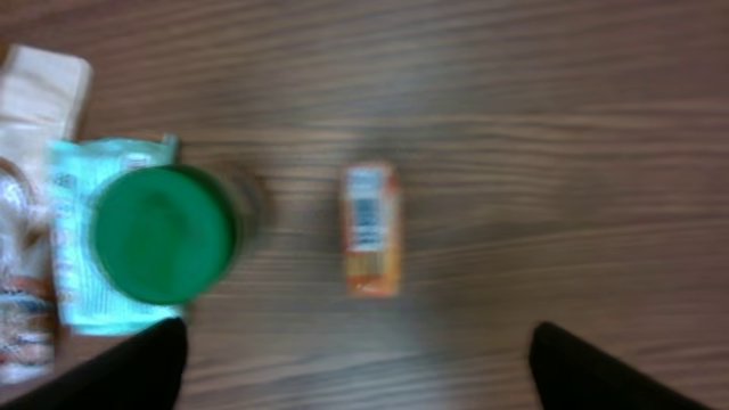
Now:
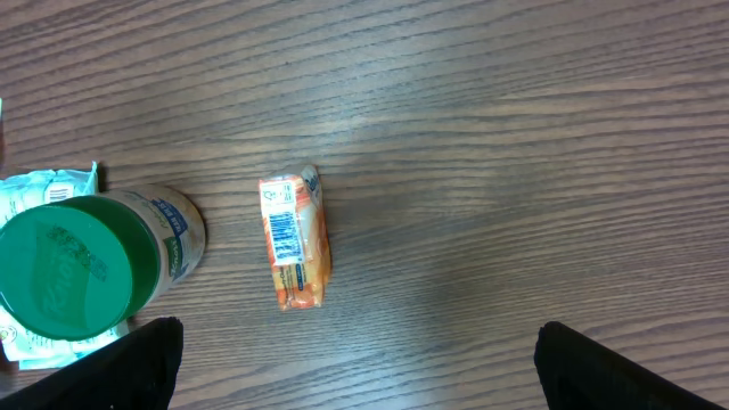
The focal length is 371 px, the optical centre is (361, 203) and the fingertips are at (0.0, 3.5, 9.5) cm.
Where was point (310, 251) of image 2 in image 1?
[391, 240]
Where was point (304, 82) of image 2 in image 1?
[385, 75]
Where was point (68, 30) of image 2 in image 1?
[163, 5]
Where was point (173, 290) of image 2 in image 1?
[236, 271]
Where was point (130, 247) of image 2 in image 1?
[225, 218]
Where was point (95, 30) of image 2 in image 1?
[188, 7]
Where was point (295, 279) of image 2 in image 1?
[372, 267]
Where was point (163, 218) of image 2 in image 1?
[244, 195]
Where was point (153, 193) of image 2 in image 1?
[230, 170]
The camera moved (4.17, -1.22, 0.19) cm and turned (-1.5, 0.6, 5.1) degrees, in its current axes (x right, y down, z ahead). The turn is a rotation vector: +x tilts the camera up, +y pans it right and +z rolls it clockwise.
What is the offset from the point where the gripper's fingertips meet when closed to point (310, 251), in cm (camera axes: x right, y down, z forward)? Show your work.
Same point in image 1: (391, 240)
Lens distortion: small
With the camera's turn undone = (391, 240) rotated by (1.5, -0.6, -5.1) degrees = (390, 228)
Parallax in x = 390 - 310 = 80 px
Pixels from centre = 390 - 361 = 29 px
Depth = (focal length * move right - pixels from centre * move ahead) / parallax = (371 * 4.17 - 29 * 0.19) / 80 = (1547.07 - 5.51) / 80 = 1541.56 / 80 = 19.3 cm
Right of the camera = (x - centre x) * depth / focal length = (310 - 361) * 19.3 / 371 = -2.7 cm
Down from the camera = (y - centre y) * depth / focal length = (251 - 203) * 19.3 / 371 = 2.5 cm
Offset = (right, down, depth) - fingertips = (-2.7, 2.5, 19.3) - (0.0, 3.5, 9.5) = (-2.7, -1.0, 9.8) cm
If I closed now, would that point be between the fingertips? no
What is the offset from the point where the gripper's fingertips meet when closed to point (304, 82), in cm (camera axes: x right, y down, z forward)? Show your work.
Same point in image 1: (385, 75)
Lens distortion: small
With the camera's turn undone = (385, 75) rotated by (1.5, -0.6, -5.1) degrees = (369, 63)
Parallax in x = 369 - 304 = 65 px
Pixels from centre = 369 - 361 = 8 px
Depth = (focal length * move right - pixels from centre * move ahead) / parallax = (371 * 4.17 - 8 * 0.19) / 65 = (1547.07 - 1.52) / 65 = 1545.55 / 65 = 23.8 cm
Right of the camera = (x - centre x) * depth / focal length = (304 - 361) * 23.8 / 371 = -3.7 cm
Down from the camera = (y - centre y) * depth / focal length = (82 - 203) * 23.8 / 371 = -7.8 cm
Offset = (right, down, depth) - fingertips = (-3.7, -7.8, 23.8) - (0.0, 3.5, 9.5) = (-3.7, -11.3, 14.3) cm
If I closed now, would that point be between the fingertips? no
